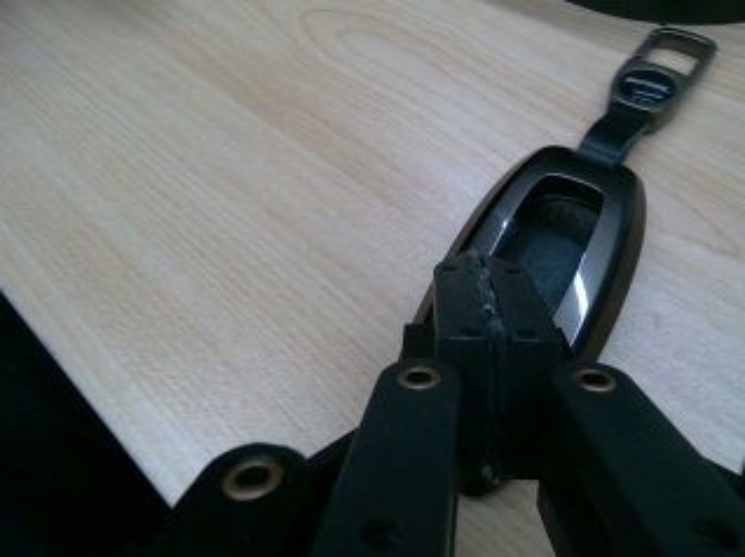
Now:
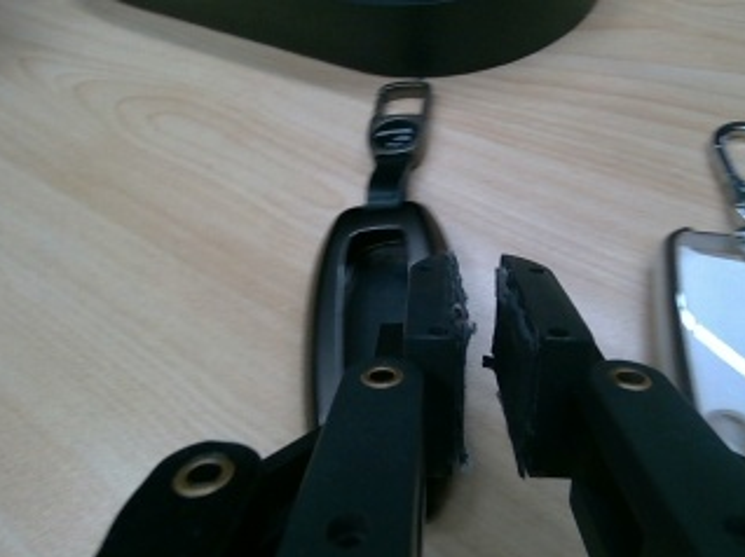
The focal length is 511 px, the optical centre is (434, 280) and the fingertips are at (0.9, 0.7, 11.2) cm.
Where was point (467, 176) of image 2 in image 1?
[729, 149]
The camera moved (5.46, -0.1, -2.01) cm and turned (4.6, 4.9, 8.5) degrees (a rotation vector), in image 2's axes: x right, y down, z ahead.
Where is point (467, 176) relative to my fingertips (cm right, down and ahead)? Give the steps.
In image 1: (729, 149)
Lens distortion: small
Corrected for the turn = (729, 149) rotated by (-4.6, -4.9, -8.5) degrees = (651, 160)
Disparity in x = 651 − 467 = 184 px
Pixels from centre = 651 − 434 = 217 px
Depth = (focal length × move right − pixels from centre × move ahead) / disparity = (511 × 5.46 − 217 × (-2.01)) / 184 = (2790.06 − (-436.17)) / 184 = 3226.23 / 184 = 17.5 cm
Right of the camera = (x − centre x) × depth / focal length = (467 − 434) × 17.5 / 511 = 1.1 cm
Down from the camera = (y − centre y) × depth / focal length = (176 − 280) × 17.5 / 511 = -3.6 cm
From the fingertips = (right, down, depth) − fingertips = (1.1, -3.6, 17.5) − (0.9, 0.7, 11.2) = (0.2, -4.3, 6.3) cm
Between the fingers? no
